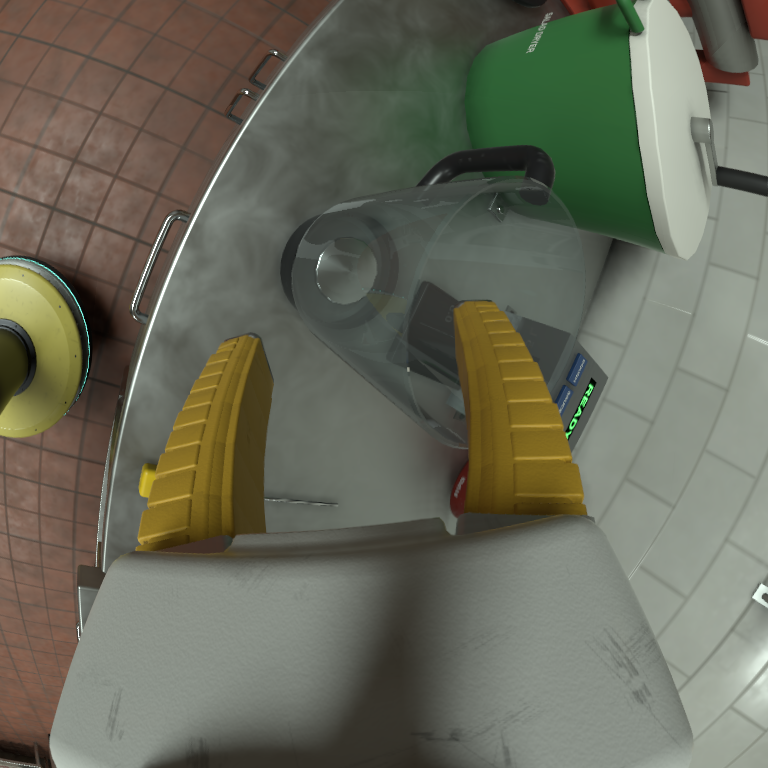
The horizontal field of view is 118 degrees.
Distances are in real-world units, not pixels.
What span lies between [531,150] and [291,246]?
195mm

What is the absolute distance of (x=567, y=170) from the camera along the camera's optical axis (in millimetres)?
278

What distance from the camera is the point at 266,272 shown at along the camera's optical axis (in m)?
0.295

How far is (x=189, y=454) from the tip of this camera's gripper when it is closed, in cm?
9.5

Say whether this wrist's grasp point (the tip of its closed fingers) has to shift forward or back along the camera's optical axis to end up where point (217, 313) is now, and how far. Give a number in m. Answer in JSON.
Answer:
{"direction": "forward", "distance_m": 0.118}

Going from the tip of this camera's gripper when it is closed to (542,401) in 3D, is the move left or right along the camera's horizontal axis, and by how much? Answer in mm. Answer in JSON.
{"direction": "right", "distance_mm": 52}

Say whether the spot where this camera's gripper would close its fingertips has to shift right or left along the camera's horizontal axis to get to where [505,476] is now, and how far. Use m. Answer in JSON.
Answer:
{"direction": "right", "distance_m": 0.035}

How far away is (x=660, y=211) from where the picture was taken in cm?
22.8

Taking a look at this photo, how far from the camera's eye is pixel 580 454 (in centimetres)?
56.7

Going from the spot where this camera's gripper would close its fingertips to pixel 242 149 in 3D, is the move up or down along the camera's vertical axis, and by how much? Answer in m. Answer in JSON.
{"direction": "up", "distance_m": 0.169}

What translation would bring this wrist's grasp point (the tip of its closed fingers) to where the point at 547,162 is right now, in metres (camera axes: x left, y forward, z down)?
(-0.105, 0.008, -0.111)

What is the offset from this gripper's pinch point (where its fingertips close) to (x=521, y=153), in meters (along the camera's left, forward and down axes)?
(-0.095, 0.020, -0.123)

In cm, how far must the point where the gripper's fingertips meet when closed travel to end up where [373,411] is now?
25.6

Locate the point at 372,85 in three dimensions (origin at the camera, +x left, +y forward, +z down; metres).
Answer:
(0.011, 0.270, -0.277)

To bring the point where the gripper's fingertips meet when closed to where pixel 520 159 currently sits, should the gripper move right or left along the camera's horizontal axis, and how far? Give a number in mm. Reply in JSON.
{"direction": "right", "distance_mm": 95}

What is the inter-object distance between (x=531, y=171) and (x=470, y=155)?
6.2 centimetres

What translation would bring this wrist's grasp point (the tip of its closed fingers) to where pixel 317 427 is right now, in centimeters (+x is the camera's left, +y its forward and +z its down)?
(5.8, 21.8, 6.2)

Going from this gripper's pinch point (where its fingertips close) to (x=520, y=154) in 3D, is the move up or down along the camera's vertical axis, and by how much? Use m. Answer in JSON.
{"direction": "up", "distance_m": 0.123}

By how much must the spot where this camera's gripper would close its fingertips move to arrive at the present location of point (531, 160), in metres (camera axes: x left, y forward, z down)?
(-0.097, 0.012, -0.114)
